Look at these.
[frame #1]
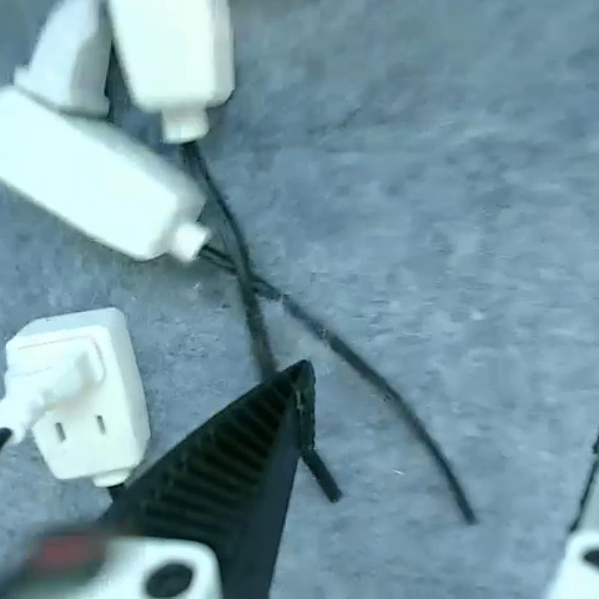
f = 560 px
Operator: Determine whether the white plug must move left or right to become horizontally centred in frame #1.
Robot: right
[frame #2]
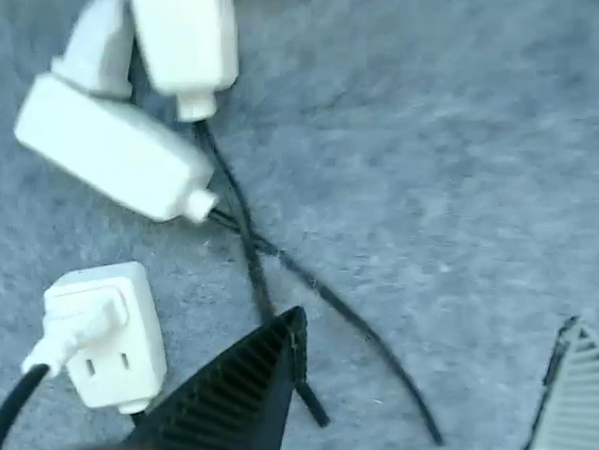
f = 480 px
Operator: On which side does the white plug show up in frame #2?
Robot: left
